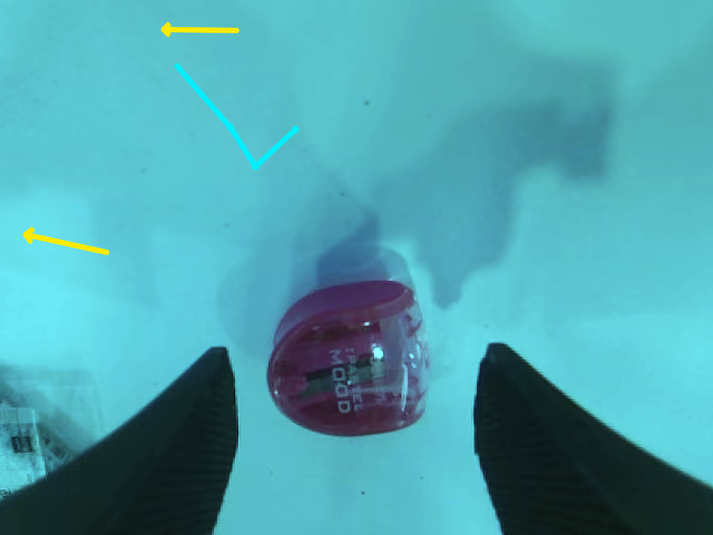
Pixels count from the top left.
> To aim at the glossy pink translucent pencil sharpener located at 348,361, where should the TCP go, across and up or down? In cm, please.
Left by 0.1cm / down by 0.8cm
